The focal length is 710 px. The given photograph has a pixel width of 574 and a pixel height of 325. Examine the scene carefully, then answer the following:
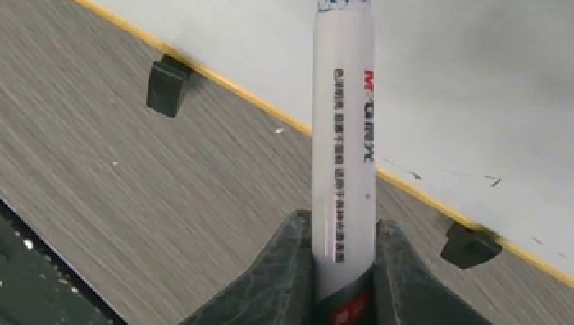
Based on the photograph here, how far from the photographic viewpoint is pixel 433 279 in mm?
103

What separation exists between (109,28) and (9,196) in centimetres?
9.9

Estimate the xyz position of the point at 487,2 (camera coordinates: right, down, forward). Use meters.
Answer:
(0.044, -0.035, 0.150)

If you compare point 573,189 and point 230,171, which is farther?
point 230,171

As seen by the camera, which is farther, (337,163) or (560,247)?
(560,247)

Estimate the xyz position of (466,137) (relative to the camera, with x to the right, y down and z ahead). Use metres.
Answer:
(0.056, -0.008, 0.216)

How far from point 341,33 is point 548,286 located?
0.25 m

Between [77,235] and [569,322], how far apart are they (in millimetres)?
237

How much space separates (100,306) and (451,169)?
203 millimetres

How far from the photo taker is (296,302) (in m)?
0.10

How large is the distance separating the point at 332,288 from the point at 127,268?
257 mm

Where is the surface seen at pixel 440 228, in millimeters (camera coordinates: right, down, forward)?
(70, 30, 316)

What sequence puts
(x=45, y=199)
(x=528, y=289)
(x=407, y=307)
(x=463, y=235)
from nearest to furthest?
(x=407, y=307), (x=463, y=235), (x=528, y=289), (x=45, y=199)

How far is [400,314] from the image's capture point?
91mm

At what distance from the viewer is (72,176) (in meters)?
0.34

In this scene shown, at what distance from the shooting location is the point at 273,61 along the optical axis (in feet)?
0.79

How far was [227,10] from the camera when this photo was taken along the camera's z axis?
8.79 inches

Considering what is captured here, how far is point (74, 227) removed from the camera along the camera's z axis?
1.146 feet

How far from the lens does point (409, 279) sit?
0.341ft

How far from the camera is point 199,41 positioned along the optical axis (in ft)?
0.85

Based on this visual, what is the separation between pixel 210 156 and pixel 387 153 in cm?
9.2

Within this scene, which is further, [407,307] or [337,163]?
[337,163]

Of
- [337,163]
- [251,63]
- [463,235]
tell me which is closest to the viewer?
[337,163]
